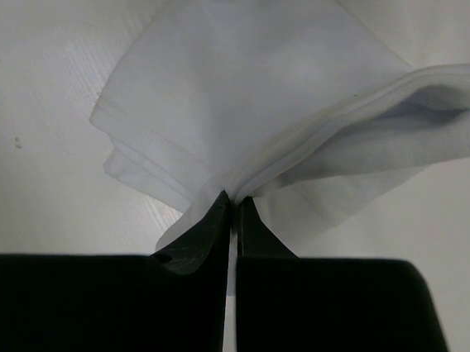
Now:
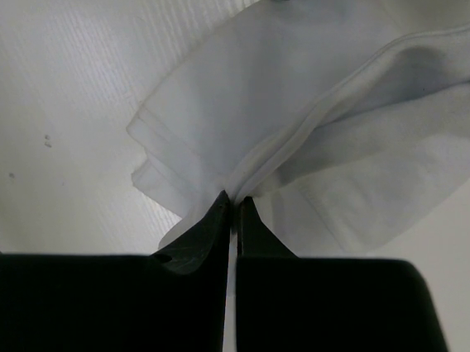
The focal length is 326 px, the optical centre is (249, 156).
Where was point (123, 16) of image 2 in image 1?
[74, 23]
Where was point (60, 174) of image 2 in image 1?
[32, 173]
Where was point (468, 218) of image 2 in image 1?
[418, 185]
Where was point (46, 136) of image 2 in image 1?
[16, 138]
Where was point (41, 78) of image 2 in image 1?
[7, 85]
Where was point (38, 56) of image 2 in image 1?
[2, 65]
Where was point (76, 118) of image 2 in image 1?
[42, 119]
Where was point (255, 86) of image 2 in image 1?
[198, 75]
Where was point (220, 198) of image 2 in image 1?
on the gripper
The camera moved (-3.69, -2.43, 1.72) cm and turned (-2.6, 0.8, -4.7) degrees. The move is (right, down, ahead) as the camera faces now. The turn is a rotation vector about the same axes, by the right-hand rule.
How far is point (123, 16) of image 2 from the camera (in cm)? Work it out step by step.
In image 1: (74, 23)
Lens distortion: small
Corrected for the turn = (74, 23) rotated by (2.6, -0.8, 4.7) degrees = (77, -10)
Shift in x = 77 − 123 = -46 px
Pixels from centre = 77 − 249 = -172 px
Depth = (focal length × move right − pixels from centre × move ahead) ÷ shift = (326 × (-3.69) − (-172) × 1.72) ÷ (-46) = (-1202.94 − (-295.84)) ÷ (-46) = -907.1 ÷ (-46) = 19.7 cm
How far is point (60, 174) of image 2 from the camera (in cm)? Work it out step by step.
In image 1: (32, 173)
Lens distortion: small
Corrected for the turn = (32, 173) rotated by (2.6, -0.8, 4.7) degrees = (25, 140)
Shift in x = 25 − 60 = -35 px
Pixels from centre = 25 − 249 = -224 px
Depth = (focal length × move right − pixels from centre × move ahead) ÷ shift = (326 × (-3.69) − (-224) × 1.72) ÷ (-35) = (-1202.94 − (-385.28)) ÷ (-35) = -817.66 ÷ (-35) = 23.4 cm
